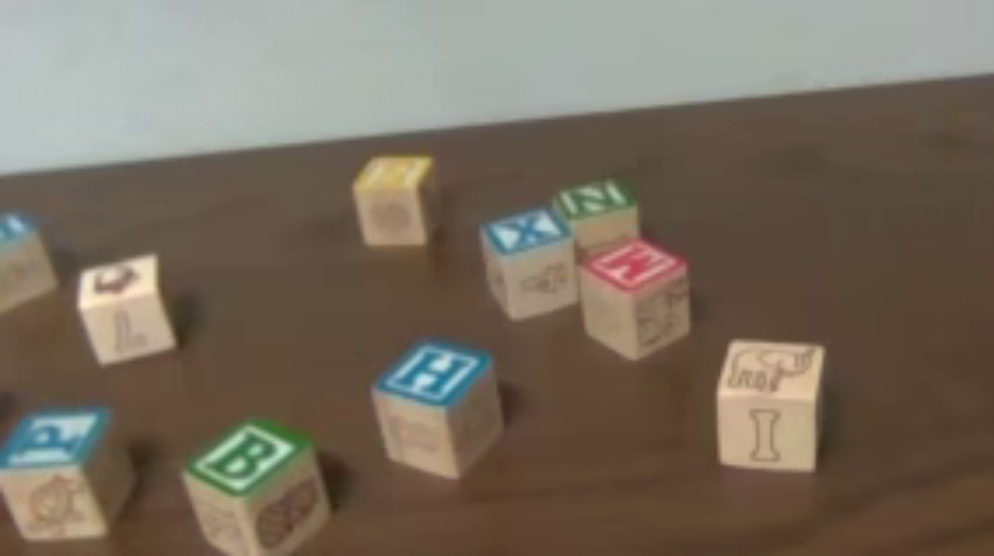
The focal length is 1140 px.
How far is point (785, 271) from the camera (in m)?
0.466
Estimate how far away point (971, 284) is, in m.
0.442
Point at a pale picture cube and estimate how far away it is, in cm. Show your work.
Position in the image: (250, 473)
Edges: (205, 529), (313, 458)
Size in the image = √((313 − 205)² + (529 − 458)²) = 129 px
True size ≈ 4.0 cm
Depth = focal length × true size / size in the image = 1140 × 4.0 / 129 = 35.3 cm
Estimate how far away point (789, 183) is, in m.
0.532
